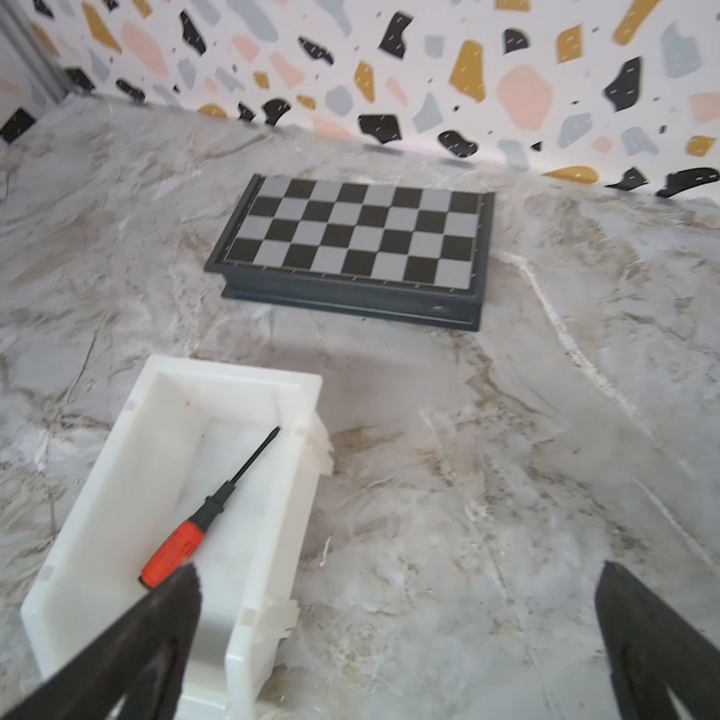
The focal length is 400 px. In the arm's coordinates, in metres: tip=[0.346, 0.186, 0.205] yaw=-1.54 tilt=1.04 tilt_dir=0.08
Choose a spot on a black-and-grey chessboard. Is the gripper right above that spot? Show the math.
Black-and-grey chessboard: at (357, 248)
Spot straight below the gripper: (419, 617)
Gap right in the picture ~ -0.044 m
Gap up in the picture ~ 0.260 m
Picture right, in the arm's axes = (cos(yaw), sin(yaw)) = (cos(-1.54), sin(-1.54)) = (0.031, -1.000)
Picture up, in the arm's axes = (-sin(yaw), cos(yaw)) = (1.000, 0.031)
Move = gap right * picture right + gap up * picture up = -0.044 * (0.031, -1.000) + 0.260 * (1.000, 0.031) = (0.259, 0.052) m
Target = tip + move = (0.346, 0.186) + (0.259, 0.052) = (0.605, 0.238) m
Length of the move = sqrt(0.259**2 + 0.052**2) = 0.264 m
Lined up (within 0.02 m)? 0.264 >= 0.02, so no
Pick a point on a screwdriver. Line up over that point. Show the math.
Screwdriver: at (186, 538)
Spot straight below the gripper: (419, 617)
Gap right in the picture ~ -0.153 m
Gap up in the picture ~ 0.043 m
Picture right, in the arm's axes = (cos(yaw), sin(yaw)) = (cos(-1.54), sin(-1.54)) = (0.031, -1.000)
Picture up, in the arm's axes = (-sin(yaw), cos(yaw)) = (1.000, 0.031)
Move = gap right * picture right + gap up * picture up = -0.153 * (0.031, -1.000) + 0.043 * (1.000, 0.031) = (0.038, 0.154) m
Target = tip + move = (0.346, 0.186) + (0.038, 0.154) = (0.384, 0.340) m
Length of the move = sqrt(0.038**2 + 0.154**2) = 0.159 m
Lined up already (within 0.02 m)? 0.159 >= 0.02, so no
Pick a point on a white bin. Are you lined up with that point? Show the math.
White bin: at (201, 411)
Spot straight below the gripper: (419, 617)
Gap right in the picture ~ -0.162 m
Gap up in the picture ~ 0.127 m
Picture right, in the arm's axes = (cos(yaw), sin(yaw)) = (cos(-1.54), sin(-1.54)) = (0.031, -1.000)
Picture up, in the arm's axes = (-sin(yaw), cos(yaw)) = (1.000, 0.031)
Move = gap right * picture right + gap up * picture up = -0.162 * (0.031, -1.000) + 0.127 * (1.000, 0.031) = (0.122, 0.166) m
Target = tip + move = (0.346, 0.186) + (0.122, 0.166) = (0.468, 0.352) m
Length of the move = sqrt(0.122**2 + 0.166**2) = 0.206 m
Lined up (within 0.02 m)? 0.206 >= 0.02, so no
